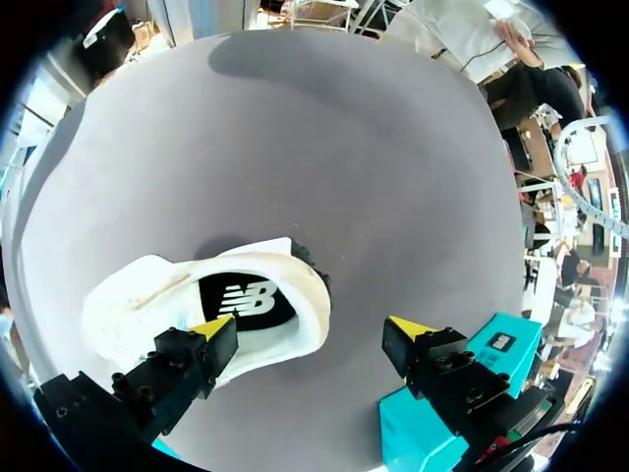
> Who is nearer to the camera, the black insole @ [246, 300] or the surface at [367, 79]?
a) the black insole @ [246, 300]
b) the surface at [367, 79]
a
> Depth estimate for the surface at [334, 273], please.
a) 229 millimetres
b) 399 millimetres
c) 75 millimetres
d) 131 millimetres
a
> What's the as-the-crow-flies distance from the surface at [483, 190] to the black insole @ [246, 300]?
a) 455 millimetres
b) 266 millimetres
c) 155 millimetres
a
